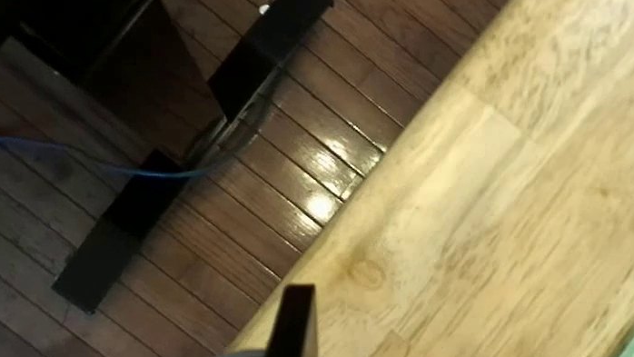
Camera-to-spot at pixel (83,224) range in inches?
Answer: 46.6
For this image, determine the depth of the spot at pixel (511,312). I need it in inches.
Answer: 10.3
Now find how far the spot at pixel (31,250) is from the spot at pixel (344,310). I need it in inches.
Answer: 41.1
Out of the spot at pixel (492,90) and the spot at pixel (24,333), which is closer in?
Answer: spot at pixel (492,90)
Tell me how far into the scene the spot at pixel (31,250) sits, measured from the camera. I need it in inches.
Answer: 46.4
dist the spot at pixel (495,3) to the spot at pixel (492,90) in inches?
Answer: 41.9
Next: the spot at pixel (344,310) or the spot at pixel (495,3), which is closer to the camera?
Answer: spot at pixel (344,310)
